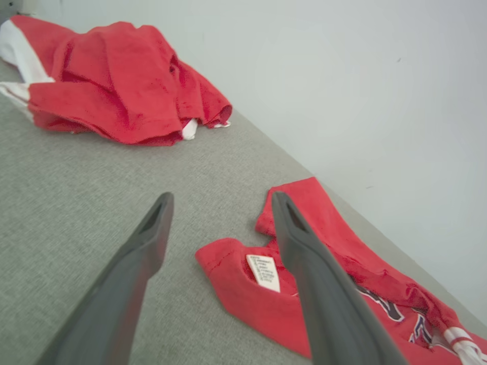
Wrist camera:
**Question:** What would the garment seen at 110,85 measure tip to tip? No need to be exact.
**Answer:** ~0.20 m.

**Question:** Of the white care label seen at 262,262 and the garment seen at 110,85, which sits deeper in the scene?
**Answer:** The garment.

